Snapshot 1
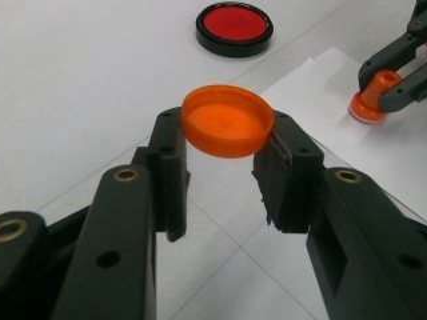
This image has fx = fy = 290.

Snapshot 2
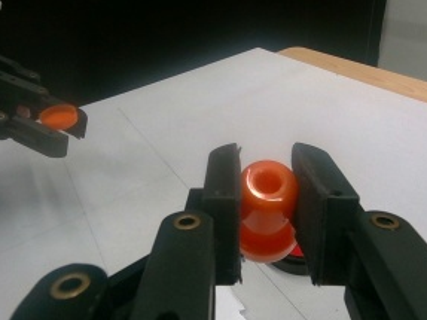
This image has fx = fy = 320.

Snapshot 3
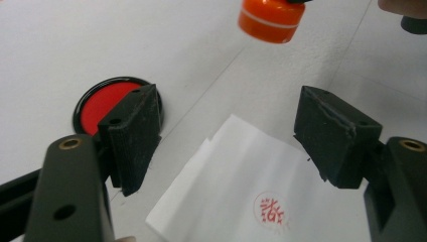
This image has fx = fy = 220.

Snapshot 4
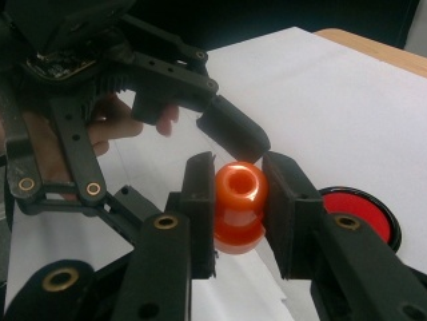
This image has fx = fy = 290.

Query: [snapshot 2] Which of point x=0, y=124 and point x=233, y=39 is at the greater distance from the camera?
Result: point x=233, y=39
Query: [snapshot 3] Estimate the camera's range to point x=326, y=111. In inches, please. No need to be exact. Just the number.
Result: 3
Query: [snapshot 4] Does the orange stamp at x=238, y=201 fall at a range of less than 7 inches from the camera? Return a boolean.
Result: True
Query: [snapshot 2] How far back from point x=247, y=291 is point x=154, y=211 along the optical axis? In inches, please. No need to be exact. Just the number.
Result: 3
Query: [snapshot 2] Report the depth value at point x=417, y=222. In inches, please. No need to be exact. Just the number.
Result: 9
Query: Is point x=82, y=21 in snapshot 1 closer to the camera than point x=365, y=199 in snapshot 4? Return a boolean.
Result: False
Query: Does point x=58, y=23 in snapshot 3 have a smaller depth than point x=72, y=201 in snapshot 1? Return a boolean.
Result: False
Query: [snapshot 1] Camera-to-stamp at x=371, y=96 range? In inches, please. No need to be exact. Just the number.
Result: 8
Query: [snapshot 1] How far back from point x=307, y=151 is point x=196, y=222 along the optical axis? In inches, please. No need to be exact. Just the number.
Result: 3
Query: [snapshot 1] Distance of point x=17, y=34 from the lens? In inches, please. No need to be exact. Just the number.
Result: 10
